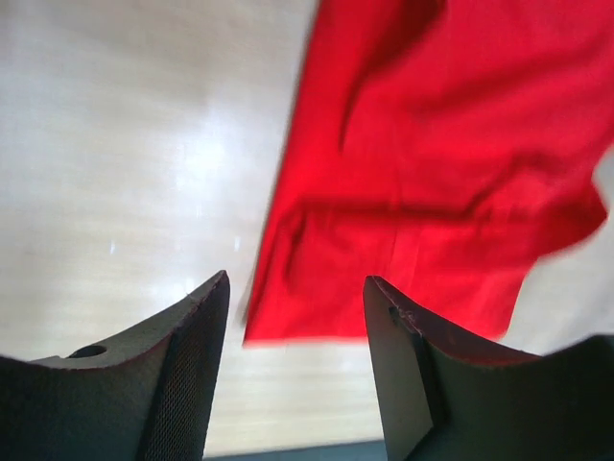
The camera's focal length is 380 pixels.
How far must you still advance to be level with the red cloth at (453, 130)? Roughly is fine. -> About 14 cm
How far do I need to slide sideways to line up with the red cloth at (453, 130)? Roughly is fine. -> 10 cm to the right
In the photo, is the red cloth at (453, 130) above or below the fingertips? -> Above
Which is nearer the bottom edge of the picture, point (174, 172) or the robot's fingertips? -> The robot's fingertips
